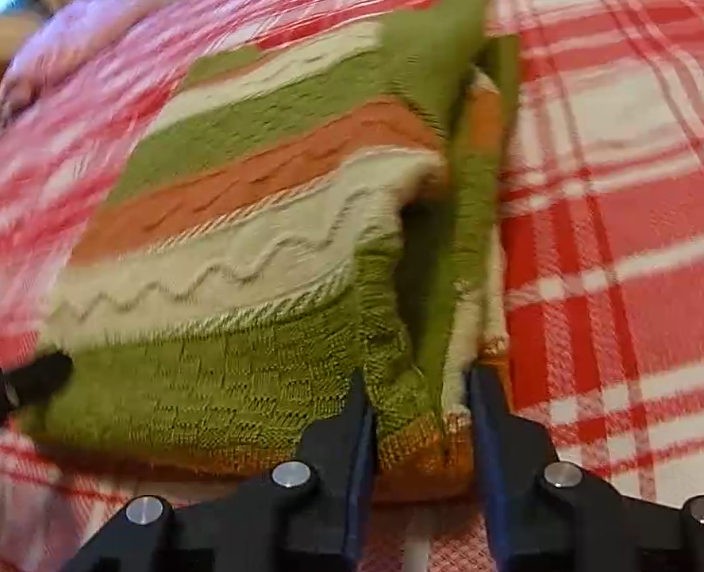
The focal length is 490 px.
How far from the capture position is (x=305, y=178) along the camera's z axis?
0.151 metres

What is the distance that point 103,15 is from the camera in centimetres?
126.7

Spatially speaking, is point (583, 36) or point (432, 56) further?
point (583, 36)

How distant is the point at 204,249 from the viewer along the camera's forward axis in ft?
0.525

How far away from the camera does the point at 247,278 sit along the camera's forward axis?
5.61 inches

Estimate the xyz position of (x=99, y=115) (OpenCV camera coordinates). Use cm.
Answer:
(-35.2, -22.2, 57.4)

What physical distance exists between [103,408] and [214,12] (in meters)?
0.810

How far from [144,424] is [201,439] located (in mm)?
25

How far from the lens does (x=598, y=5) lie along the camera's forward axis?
0.244 meters

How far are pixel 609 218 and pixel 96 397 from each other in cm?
18.7

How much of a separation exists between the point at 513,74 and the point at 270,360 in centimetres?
16.8

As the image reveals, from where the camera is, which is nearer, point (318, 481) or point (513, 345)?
point (318, 481)

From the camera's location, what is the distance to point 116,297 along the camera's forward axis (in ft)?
0.565

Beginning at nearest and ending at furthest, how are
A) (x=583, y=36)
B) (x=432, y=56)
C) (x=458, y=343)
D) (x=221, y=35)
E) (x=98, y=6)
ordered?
(x=458, y=343) → (x=432, y=56) → (x=583, y=36) → (x=221, y=35) → (x=98, y=6)

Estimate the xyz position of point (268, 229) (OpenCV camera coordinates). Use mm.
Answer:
(-26, -17, 148)

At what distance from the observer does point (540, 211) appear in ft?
0.520

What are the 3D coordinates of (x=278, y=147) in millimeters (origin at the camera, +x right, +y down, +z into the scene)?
(-28, -50, 173)

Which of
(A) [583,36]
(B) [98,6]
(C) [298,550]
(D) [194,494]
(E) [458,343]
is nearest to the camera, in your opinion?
(C) [298,550]

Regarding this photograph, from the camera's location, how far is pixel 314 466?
0.084 metres

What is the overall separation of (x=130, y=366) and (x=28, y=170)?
60.4 centimetres

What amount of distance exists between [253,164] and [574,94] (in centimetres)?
14.4

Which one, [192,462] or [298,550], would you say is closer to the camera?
[298,550]

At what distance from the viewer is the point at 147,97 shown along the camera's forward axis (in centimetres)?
47.1
